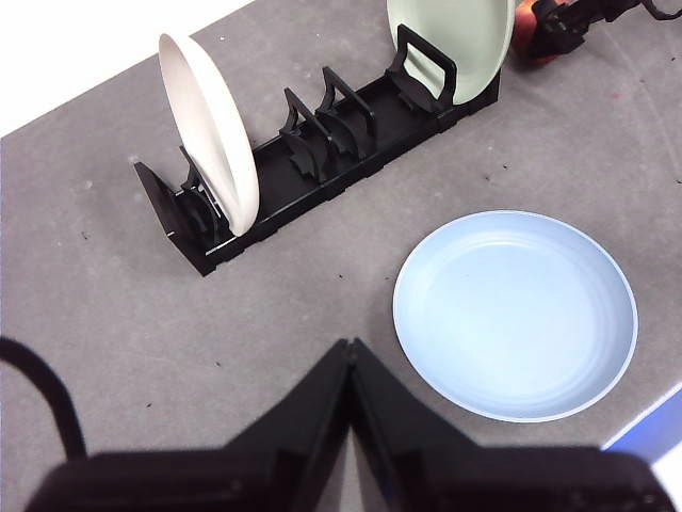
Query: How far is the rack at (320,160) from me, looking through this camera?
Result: ~55.1 cm
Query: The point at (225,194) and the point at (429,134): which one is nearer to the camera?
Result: the point at (225,194)
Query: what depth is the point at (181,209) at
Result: ~54.3 cm
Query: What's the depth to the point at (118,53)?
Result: ~74.4 cm
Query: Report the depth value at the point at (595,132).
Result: ~52.4 cm
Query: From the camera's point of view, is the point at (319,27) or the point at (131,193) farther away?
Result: the point at (319,27)
